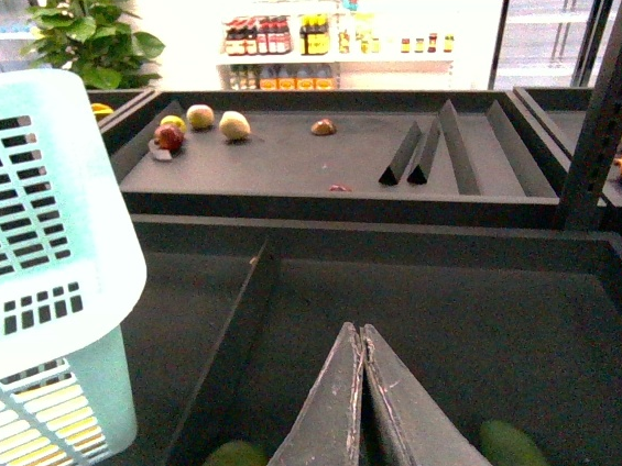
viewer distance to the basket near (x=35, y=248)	42.7 cm
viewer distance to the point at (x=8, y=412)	23.2 cm
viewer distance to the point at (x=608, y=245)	70.4 cm
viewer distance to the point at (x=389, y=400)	7.3 cm
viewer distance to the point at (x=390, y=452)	7.1 cm
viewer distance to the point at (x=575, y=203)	70.5 cm
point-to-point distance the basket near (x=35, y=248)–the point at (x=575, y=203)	75.6 cm
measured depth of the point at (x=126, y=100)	152.4 cm
